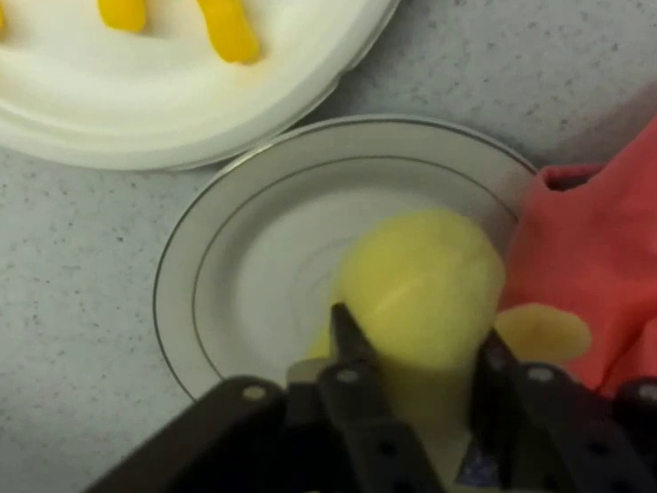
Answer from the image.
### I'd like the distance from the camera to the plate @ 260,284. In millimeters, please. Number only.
241

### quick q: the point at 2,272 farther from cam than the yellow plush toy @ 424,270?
yes

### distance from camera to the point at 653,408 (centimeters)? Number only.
11.9

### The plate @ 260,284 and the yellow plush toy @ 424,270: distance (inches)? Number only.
4.1

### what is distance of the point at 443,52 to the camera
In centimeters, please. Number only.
20.7

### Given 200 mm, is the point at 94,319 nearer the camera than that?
no

